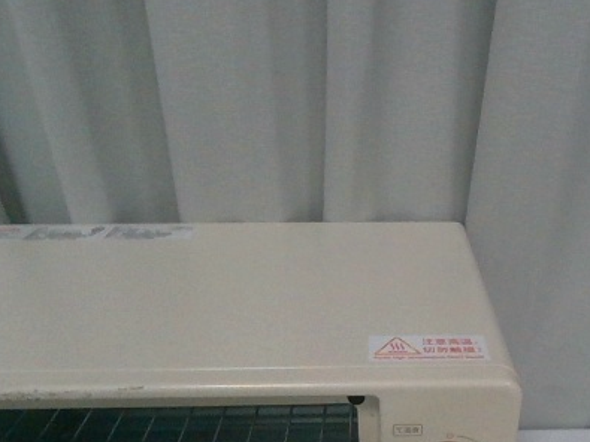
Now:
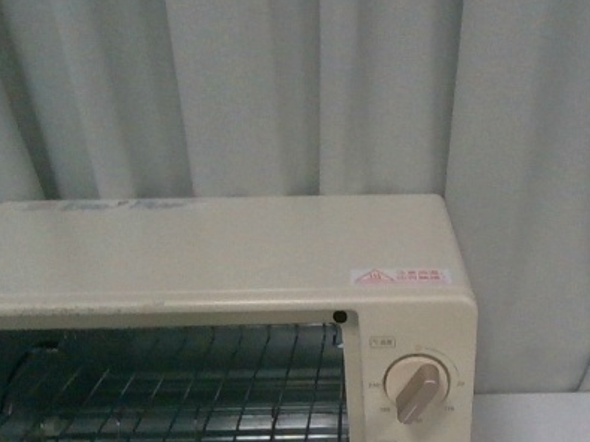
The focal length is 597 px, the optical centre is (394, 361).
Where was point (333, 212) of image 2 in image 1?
[341, 246]
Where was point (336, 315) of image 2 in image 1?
[352, 398]
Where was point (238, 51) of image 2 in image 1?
[230, 58]
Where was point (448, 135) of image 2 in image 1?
[472, 154]
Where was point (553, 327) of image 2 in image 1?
[579, 363]
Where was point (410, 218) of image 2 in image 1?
[430, 257]
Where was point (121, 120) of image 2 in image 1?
[94, 135]
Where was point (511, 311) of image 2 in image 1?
[534, 346]
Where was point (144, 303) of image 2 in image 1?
[119, 386]
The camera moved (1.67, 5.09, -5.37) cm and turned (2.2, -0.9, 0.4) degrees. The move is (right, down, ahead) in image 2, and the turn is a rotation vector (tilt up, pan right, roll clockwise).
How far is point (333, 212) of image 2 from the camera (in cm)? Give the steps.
Same point in image 1: (341, 246)
Lens distortion: small
Without the rotation = (341, 246) rotated by (-2.2, 0.9, -0.4) degrees = (350, 270)
Parallax in y = 270 - 212 = 58 px
Pixels from centre = 270 - 361 = -91 px
Depth = (focal length · move down - pixels from centre · move ahead) / parallax = (597 · 5.09 - (-91) · (-5.37)) / 58 = (3038.73 - 488.67) / 58 = 2550.06 / 58 = 44.0 cm
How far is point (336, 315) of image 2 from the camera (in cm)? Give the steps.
Same point in image 1: (352, 398)
Lens distortion: small
Without the rotation = (352, 398) rotated by (-2.2, 0.9, -0.4) degrees = (362, 421)
Parallax in y = 421 - 315 = 106 px
Pixels from centre = 421 - 361 = 60 px
Depth = (focal length · move down - pixels from centre · move ahead) / parallax = (597 · 5.09 - 60 · (-5.37)) / 106 = (3038.73 - (-322.2)) / 106 = 3360.93 / 106 = 31.7 cm
